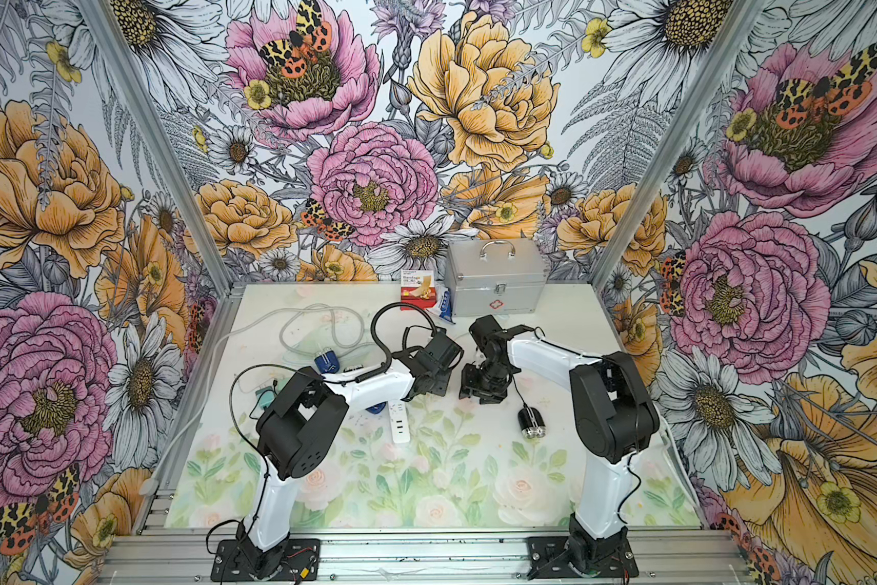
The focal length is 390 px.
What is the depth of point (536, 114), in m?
0.89
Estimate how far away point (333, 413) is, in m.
0.51
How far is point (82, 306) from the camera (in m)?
0.70
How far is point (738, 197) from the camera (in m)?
0.76
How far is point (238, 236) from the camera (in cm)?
113.9
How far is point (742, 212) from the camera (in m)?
0.75
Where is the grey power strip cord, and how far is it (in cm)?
(260, 322), 114.3 cm
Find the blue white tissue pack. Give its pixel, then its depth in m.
(442, 309), 1.121 m
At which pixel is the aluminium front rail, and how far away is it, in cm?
(341, 558), 77.0 cm
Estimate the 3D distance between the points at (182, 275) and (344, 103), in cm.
60.7
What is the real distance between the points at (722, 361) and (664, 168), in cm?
47.6
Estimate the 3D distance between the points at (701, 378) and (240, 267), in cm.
125.6
